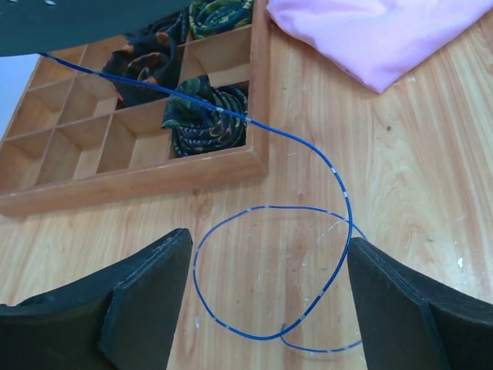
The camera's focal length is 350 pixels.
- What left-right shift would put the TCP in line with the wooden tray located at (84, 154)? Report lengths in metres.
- left by 0.245 metres
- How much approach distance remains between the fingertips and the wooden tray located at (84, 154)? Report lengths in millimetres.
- 245 millimetres
